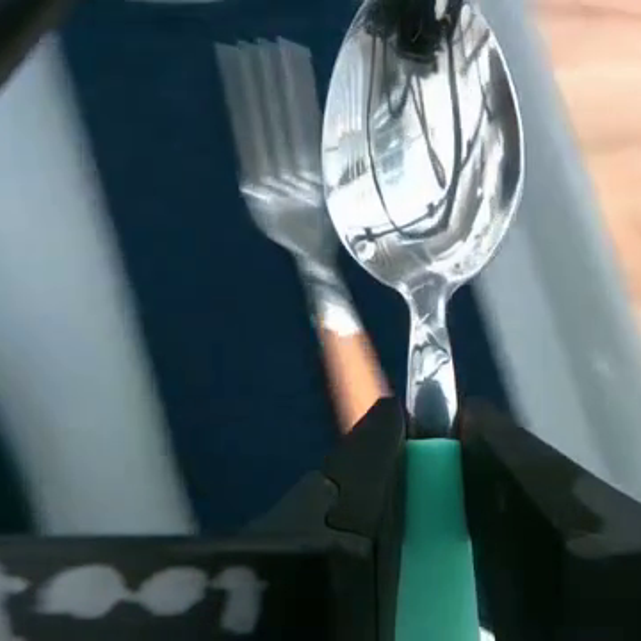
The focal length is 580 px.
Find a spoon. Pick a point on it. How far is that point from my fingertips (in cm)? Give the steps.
Where the fingertips would meet: pixel (438, 427), depth ~ 11.0 cm
Spoon: pixel (422, 130), depth ~ 11.2 cm
Forward = object depth - fingertip depth = 11.2 - 11.0 = 0.2 cm
Right of the fingertips ~ -0.3 cm
Down from the fingertips ~ -5.7 cm
Total distance = sqrt(forward**2 + right**2 + down**2) = sqrt(0.2**2 + (-0.3)**2 + (-5.7)**2) = 5.7 cm
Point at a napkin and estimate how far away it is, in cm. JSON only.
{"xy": [196, 339], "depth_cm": 17.8}
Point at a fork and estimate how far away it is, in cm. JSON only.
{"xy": [282, 137], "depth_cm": 19.8}
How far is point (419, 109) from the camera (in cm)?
11.2
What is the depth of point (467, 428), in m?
0.095
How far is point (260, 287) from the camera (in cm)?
18.8
